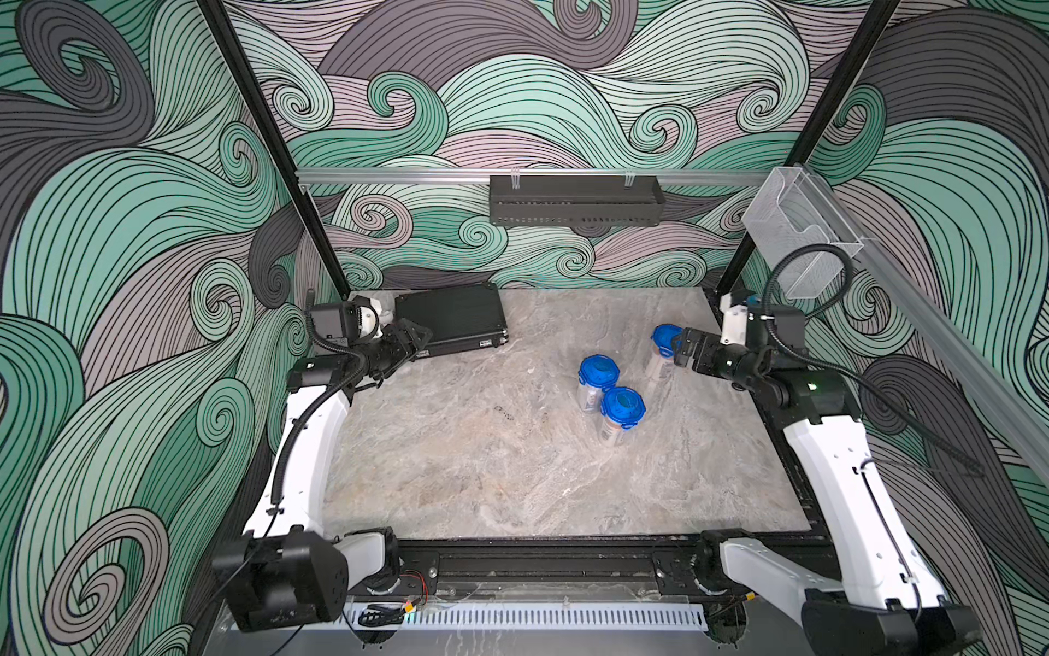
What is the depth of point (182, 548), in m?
0.669
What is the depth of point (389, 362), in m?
0.681
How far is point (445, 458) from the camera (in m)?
0.898
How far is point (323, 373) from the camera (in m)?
0.524
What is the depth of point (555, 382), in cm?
103.5
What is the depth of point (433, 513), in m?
0.825
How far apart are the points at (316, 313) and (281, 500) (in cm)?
26.1
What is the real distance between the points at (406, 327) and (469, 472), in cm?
37.8
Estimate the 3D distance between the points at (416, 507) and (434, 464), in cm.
9.3
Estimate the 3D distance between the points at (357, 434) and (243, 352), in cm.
29.8
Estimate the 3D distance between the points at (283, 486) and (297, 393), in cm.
12.2
